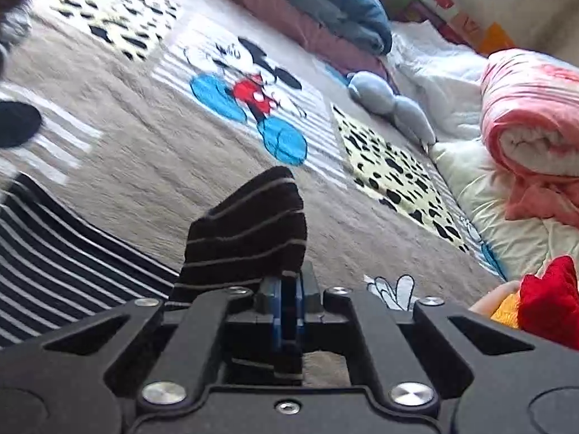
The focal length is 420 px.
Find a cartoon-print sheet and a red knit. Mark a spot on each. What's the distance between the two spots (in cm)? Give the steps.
Cartoon-print sheet: pixel (213, 65), depth ≈ 60.2 cm
Red knit: pixel (552, 313), depth ≈ 33.7 cm
Gap across the image ≈ 48.0 cm
Depth gap = 60.2 − 33.7 = 26.5 cm
Total distance = √(gap across the image² + depth gap²) = √(48.0² + 26.5²) = 54.8 cm
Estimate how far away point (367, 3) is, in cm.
111.1
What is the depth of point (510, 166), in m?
0.78
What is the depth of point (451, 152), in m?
0.95
